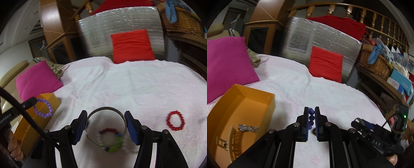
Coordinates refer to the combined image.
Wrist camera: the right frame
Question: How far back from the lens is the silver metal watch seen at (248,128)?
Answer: 15.7cm

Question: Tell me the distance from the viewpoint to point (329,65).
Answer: 84.0cm

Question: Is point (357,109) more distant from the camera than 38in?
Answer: No

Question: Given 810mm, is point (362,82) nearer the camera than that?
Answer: No

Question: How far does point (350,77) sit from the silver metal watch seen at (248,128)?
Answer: 130.8cm

